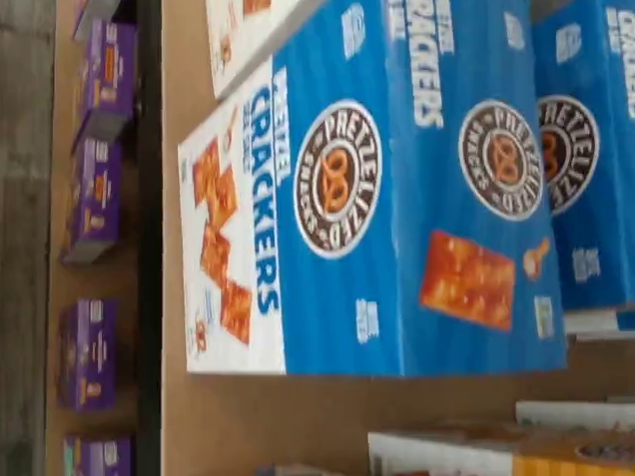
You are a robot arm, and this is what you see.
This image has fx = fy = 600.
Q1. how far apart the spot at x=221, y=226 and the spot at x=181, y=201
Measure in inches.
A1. 3 in

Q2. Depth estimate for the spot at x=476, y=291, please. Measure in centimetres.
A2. 19 cm

